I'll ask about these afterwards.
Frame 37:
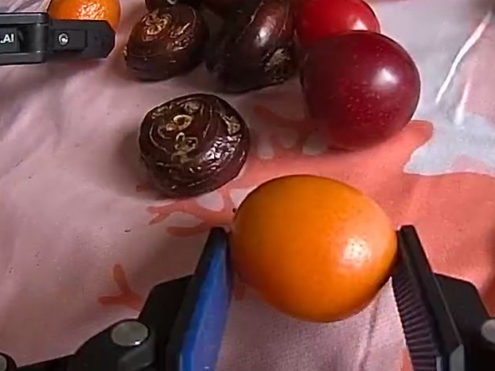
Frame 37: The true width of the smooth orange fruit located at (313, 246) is 3.9 cm.
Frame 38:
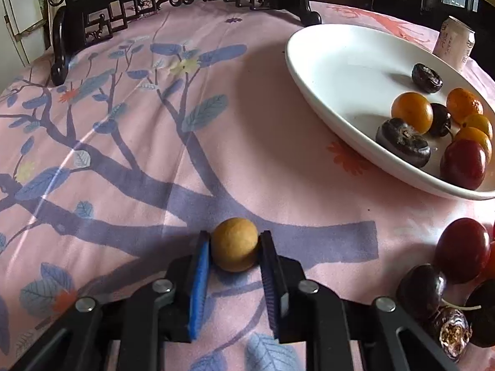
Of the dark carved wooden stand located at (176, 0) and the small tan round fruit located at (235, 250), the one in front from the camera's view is the small tan round fruit.
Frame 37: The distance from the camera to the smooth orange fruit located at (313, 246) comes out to 10.4 cm.
